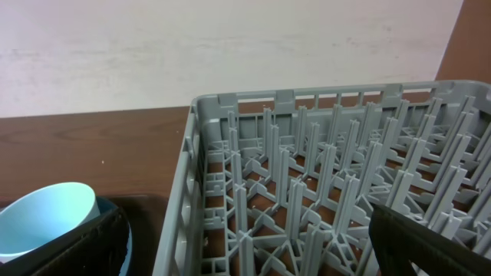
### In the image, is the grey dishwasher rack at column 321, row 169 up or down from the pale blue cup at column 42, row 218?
up

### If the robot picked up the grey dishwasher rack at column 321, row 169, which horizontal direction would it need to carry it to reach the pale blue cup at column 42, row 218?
left

